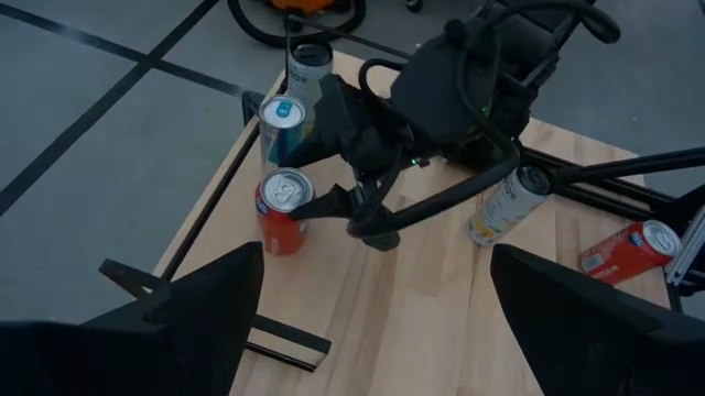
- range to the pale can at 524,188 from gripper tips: 0.397 m
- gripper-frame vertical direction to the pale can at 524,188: Down
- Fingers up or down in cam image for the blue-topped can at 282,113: Up
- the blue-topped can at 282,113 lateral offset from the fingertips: Left: 0.095 m
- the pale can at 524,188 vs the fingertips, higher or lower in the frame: Higher
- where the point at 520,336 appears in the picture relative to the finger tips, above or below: Below
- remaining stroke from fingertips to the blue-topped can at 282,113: 0.325 m
